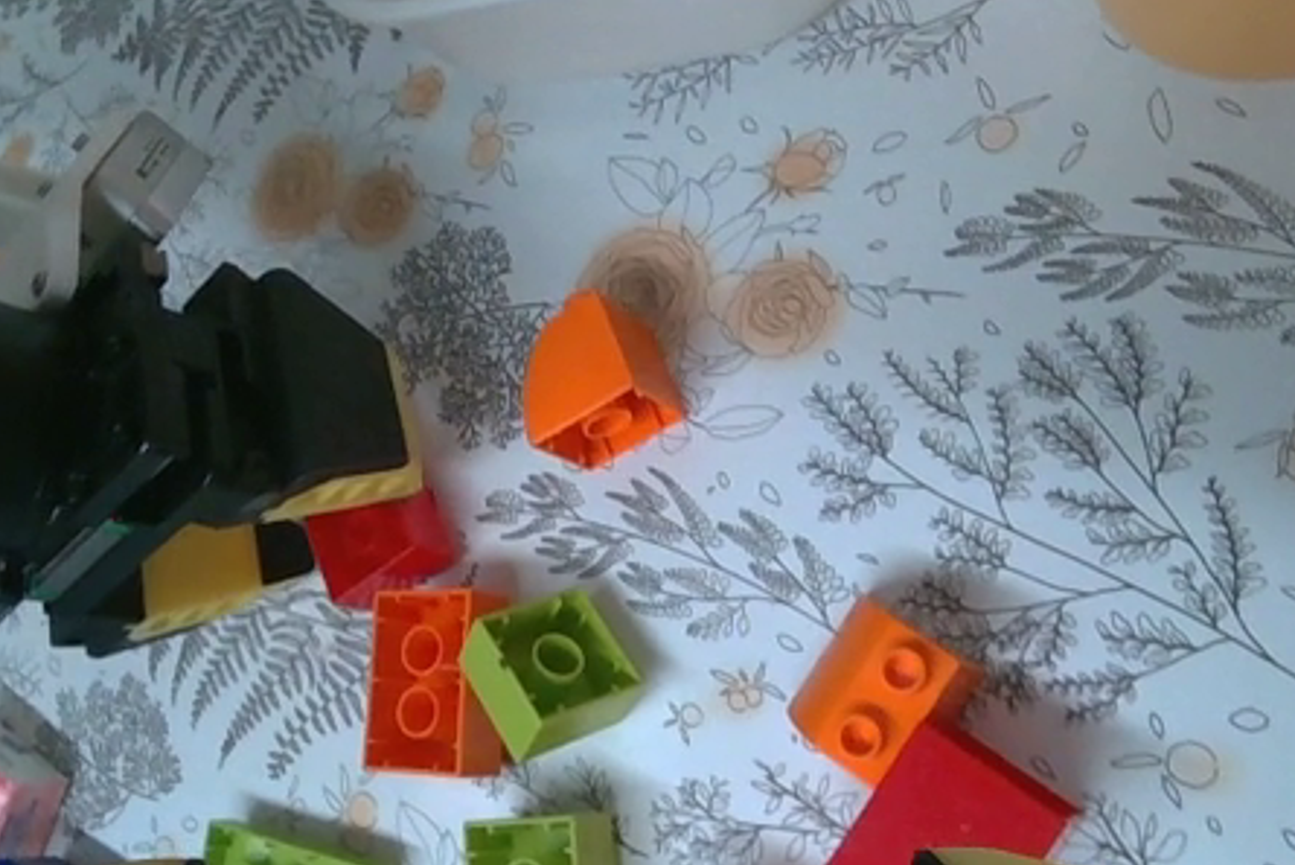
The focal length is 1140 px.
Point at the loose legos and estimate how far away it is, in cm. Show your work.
Position in the image: (542, 665)
Edge pixels: (480, 703), (616, 636)
Apparent size = sqrt((616 - 480)**2 + (703 - 636)**2) = 152 px
Actual size ~ 3.8 cm
Distance from the camera = focal length * actual size / apparent size = 1140 * 3.8 / 152 = 28.5 cm
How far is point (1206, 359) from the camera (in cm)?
23.8
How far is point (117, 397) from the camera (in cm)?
23.2
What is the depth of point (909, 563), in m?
0.261
